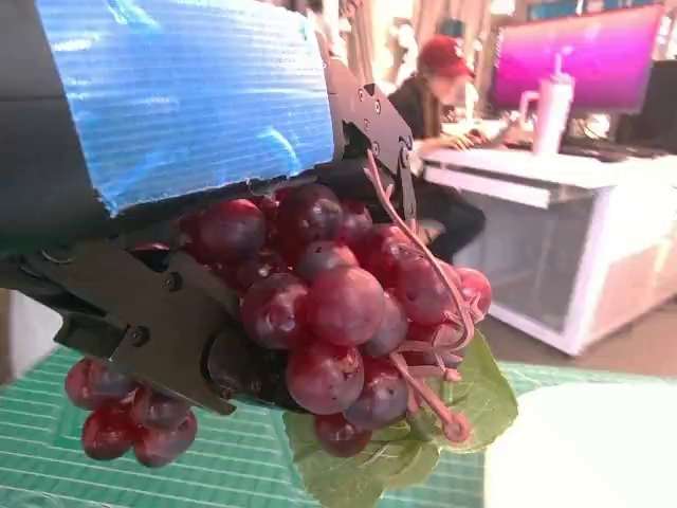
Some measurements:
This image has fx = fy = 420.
Q: Please report the distance between the lens and pixel <530, 384>. Report lengths in centimeters.
A: Its depth is about 33.1 centimeters.
Q: For the log: distance between pixel <73, 439> and pixel <449, 471> in centimeters?
A: They're about 23.2 centimeters apart.
Q: what is distance of pixel <230, 428> to the camera
Report lengths in centimeters.
A: Pixel <230, 428> sits about 27.1 centimeters away.
Q: How far off is pixel <90, 467> from whoever took this picture in centimeters?
A: 23.7 centimeters from the camera.
Q: If I'm looking through this camera, how far away is pixel <561, 406> in centimeters?
A: About 22.8 centimeters.
Q: How much is the distance from pixel <90, 467> to pixel <530, 384> in centimeters?
A: That's roughly 31.2 centimeters.
